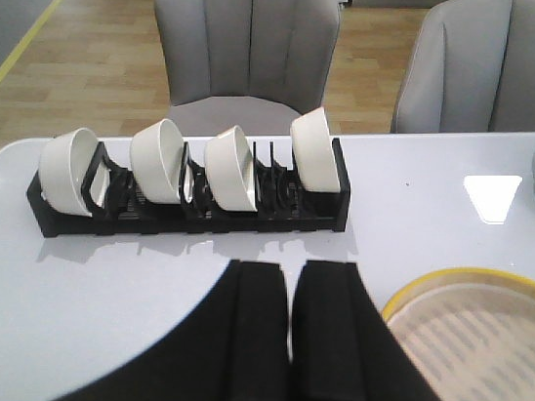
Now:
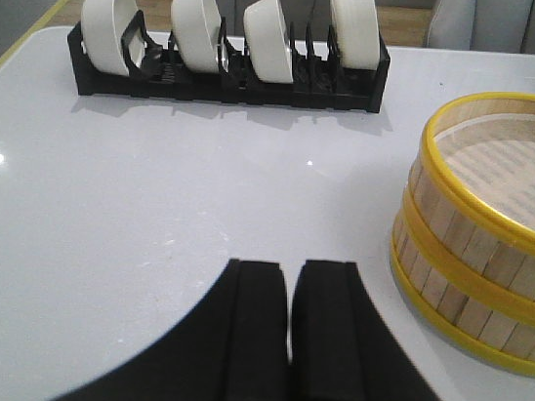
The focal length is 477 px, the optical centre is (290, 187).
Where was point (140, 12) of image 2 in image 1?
[100, 143]
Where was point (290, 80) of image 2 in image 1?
[253, 208]
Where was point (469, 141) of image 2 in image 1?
[423, 317]
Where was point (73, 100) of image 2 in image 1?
[38, 244]
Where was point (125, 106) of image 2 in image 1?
[91, 248]
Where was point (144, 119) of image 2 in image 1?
[110, 264]
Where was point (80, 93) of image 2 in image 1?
[45, 235]
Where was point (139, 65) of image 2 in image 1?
[101, 203]
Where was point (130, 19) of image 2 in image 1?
[90, 158]
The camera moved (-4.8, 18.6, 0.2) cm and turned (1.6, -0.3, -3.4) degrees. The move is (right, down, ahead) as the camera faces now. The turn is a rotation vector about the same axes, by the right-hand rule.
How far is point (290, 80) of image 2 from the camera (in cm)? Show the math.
Match in image 1: (253, 208)
Lens distortion: small
Without the rotation = (253, 208) rotated by (-1.6, 0.3, 3.4) degrees = (254, 219)
Shift in y = 219 − 80 = 139 px
Pixels from centre = 219 − 187 = 32 px
Depth = (focal length × move down − pixels from centre × move ahead) ÷ shift = (477 × 18.6 − 32 × 0.2) ÷ 139 = (8872.2 − 6.4) ÷ 139 = 8865.8 ÷ 139 = 63.8 cm
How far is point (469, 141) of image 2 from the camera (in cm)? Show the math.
Match in image 1: (423, 317)
Lens distortion: small
Without the rotation = (423, 317) rotated by (-1.6, 0.3, 3.4) degrees = (418, 339)
Shift in y = 339 − 141 = 198 px
Pixels from centre = 339 − 187 = 152 px
Depth = (focal length × move down − pixels from centre × move ahead) ÷ shift = (477 × 18.6 − 152 × 0.2) ÷ 198 = (8872.2 − 30.4) ÷ 198 = 8841.8 ÷ 198 = 44.7 cm
